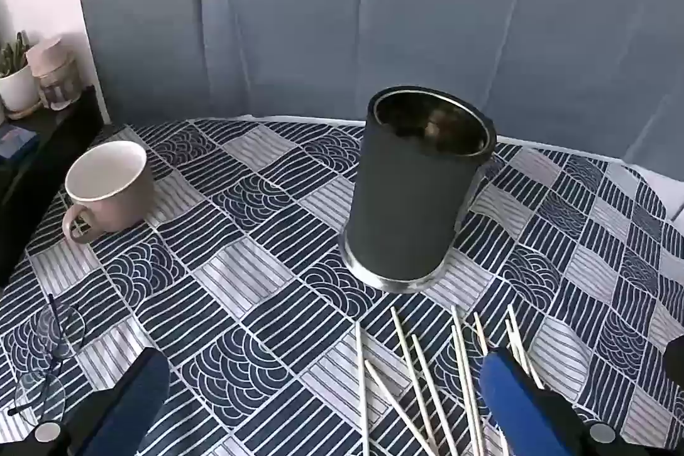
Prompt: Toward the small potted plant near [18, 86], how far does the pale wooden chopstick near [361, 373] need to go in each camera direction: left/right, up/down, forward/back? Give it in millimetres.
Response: 477 mm to the left, 339 mm up and 85 mm forward

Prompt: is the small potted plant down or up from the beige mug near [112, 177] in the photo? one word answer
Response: up

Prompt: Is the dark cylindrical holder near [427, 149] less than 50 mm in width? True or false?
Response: false

